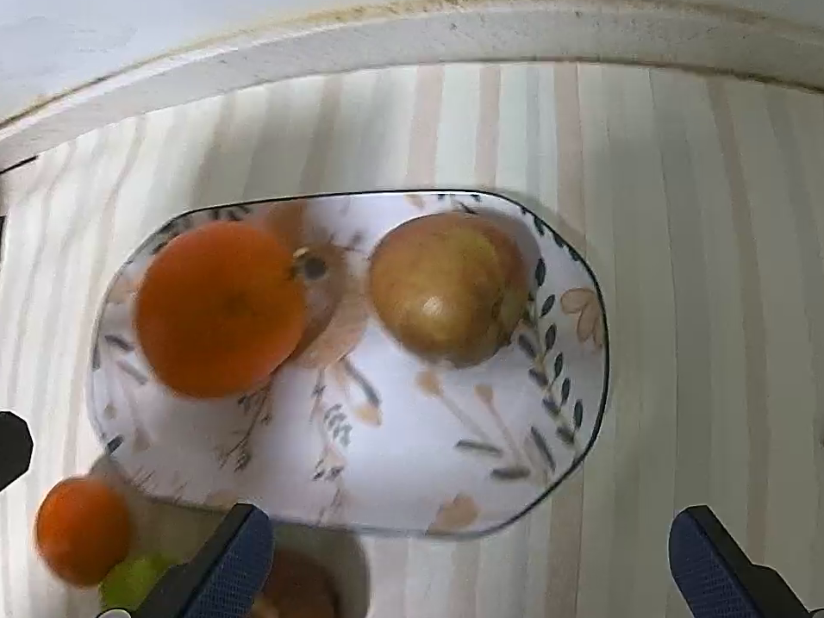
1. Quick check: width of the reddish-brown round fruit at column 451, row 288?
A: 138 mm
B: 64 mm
B
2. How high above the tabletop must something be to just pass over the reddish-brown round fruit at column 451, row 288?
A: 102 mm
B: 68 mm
B
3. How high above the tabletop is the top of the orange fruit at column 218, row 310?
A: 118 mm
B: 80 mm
B
